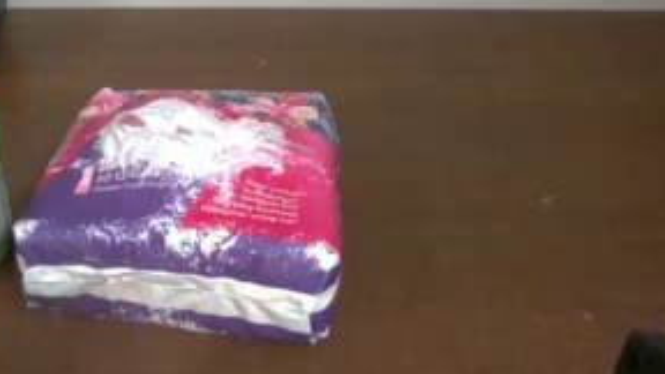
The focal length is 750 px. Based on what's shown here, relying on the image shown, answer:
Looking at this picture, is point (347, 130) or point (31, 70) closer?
point (347, 130)

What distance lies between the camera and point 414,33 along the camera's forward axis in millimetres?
586

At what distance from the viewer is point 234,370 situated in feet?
1.025

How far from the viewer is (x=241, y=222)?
0.298 metres

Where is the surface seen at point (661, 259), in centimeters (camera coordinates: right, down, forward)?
(15.4, 3.3, 38.6)

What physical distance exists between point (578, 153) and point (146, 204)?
269 mm

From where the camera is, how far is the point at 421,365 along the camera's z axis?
323mm

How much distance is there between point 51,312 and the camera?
0.329 metres

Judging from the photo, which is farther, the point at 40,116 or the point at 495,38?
the point at 495,38

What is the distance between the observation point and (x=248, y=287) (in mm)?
304

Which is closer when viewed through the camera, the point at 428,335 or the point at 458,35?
the point at 428,335

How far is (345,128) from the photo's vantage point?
0.469 metres

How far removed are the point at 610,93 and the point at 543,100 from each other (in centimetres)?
4.9

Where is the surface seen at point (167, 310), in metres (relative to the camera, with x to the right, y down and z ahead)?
(-0.070, 0.052, 0.318)

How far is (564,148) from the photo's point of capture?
46.2cm

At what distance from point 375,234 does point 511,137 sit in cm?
13.0

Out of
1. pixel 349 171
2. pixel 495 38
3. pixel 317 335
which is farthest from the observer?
pixel 495 38

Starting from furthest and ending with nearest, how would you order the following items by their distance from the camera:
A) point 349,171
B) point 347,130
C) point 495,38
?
point 495,38
point 347,130
point 349,171

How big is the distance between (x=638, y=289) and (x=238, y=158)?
0.631 ft

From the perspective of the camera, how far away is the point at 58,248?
29.7cm

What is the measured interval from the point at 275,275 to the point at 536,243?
15.2cm

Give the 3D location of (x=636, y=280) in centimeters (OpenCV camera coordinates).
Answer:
(13.7, 4.1, 37.3)

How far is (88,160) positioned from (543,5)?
44.3cm
